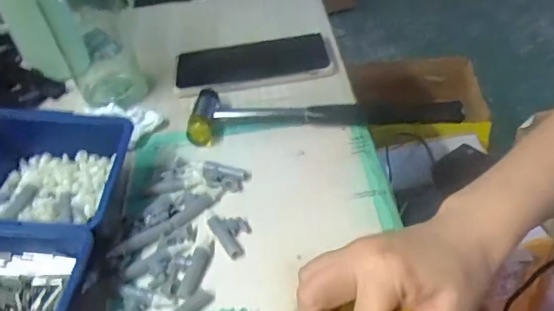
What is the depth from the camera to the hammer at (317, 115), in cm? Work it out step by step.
Opposite edges: (187, 125), (459, 101)
Real span across the line of sight: about 24.7 cm
Span in pixels = sqrt((459 - 187)^2 + (125 - 101)^2) = 273 px
Focal length: about 490 px
Distance from the camera = focal length * real span / span in pixels = 490 * 24.7 / 273 = 44.3 cm
